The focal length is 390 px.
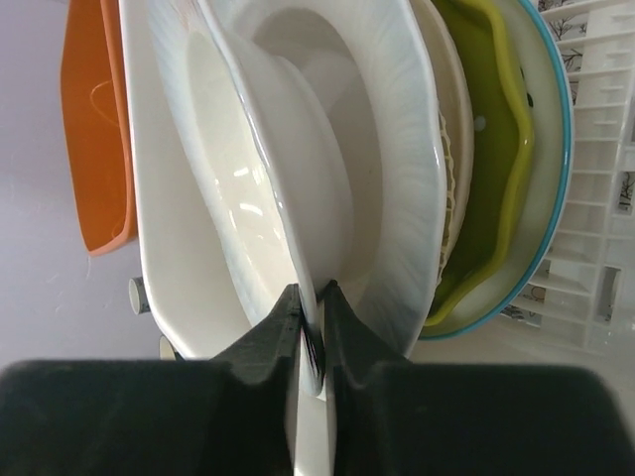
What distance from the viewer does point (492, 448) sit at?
0.029 meters

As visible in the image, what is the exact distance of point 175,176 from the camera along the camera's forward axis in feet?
0.988

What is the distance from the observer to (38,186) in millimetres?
695

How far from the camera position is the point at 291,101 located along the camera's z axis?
0.433 ft

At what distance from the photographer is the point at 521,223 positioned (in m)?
0.160

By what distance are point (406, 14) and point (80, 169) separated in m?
0.634

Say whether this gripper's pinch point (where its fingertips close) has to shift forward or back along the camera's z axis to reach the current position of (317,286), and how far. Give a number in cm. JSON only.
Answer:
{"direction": "back", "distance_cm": 1.9}

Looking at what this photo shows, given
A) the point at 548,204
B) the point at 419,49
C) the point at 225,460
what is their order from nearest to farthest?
the point at 225,460
the point at 419,49
the point at 548,204

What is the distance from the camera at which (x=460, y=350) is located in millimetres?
229

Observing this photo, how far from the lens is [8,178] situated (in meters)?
0.668

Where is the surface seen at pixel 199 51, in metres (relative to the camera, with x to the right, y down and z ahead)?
(-0.054, -0.087, 0.176)

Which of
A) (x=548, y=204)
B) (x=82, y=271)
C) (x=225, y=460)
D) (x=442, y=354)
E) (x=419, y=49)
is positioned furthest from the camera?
(x=82, y=271)

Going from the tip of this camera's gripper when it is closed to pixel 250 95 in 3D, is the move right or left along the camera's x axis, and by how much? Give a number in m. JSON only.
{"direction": "left", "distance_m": 0.018}

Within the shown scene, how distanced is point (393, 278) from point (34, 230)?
78.9cm

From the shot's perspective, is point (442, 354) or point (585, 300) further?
point (442, 354)

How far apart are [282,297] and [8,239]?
772mm

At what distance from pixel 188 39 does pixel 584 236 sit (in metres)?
0.208

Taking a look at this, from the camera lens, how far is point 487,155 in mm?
167

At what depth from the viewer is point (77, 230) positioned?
0.742 metres

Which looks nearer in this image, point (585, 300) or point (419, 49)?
point (419, 49)

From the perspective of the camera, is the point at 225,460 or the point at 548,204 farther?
the point at 548,204

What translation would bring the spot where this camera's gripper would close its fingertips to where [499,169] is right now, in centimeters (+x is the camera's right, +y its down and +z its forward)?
(7.7, -5.0, 1.2)

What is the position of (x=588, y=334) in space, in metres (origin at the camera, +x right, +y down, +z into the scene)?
(0.135, 0.046, 0.192)

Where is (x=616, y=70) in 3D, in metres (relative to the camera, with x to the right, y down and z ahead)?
(0.131, -0.075, 0.169)

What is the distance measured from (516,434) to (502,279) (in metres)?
0.155

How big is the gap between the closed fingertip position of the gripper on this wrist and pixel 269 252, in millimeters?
65

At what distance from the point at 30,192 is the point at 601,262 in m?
0.829
